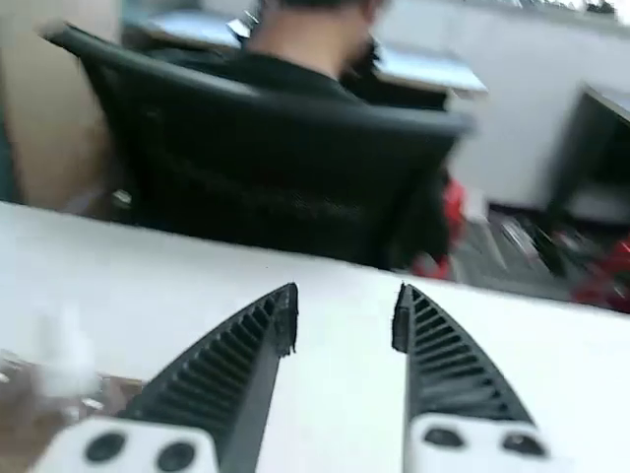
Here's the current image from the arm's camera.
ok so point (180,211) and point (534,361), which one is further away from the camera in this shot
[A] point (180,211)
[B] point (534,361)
[A] point (180,211)

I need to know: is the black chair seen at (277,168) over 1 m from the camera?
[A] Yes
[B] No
[B] No

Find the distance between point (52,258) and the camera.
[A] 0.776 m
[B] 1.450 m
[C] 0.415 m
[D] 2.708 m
[C] 0.415 m

